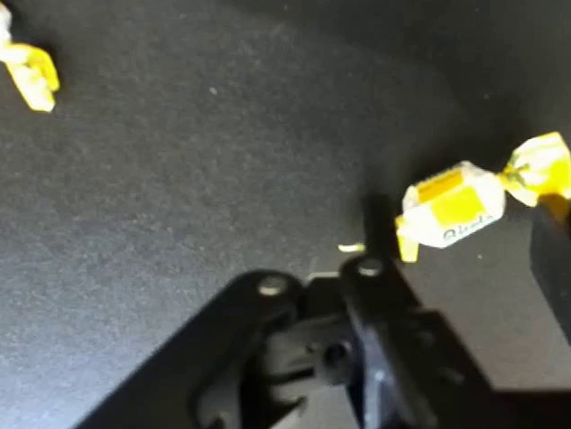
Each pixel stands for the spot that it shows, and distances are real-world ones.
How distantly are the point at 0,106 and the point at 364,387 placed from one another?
0.398 ft

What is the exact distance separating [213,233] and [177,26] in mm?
58

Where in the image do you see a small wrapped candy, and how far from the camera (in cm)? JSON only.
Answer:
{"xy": [455, 206], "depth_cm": 16.1}

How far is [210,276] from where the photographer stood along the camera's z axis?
0.641 ft

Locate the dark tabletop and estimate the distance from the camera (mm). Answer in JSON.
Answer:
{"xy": [175, 170], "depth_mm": 180}

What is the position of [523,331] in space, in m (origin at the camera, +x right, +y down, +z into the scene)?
(0.072, 0.035, 0.195)

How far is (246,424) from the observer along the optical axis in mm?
117

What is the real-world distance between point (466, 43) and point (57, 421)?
0.574ft

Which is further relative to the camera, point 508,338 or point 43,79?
point 508,338

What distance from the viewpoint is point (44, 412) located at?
225 mm

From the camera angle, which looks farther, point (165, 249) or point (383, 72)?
point (165, 249)

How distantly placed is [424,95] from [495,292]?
6.4cm

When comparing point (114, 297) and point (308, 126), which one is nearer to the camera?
point (308, 126)

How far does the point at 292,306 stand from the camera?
117 millimetres

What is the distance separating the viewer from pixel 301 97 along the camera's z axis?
0.549ft

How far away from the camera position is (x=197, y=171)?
0.180 meters

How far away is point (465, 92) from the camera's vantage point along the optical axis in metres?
0.163

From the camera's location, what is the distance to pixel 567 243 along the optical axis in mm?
138

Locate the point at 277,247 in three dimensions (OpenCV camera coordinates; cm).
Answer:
(-0.2, 0.9, 18.9)
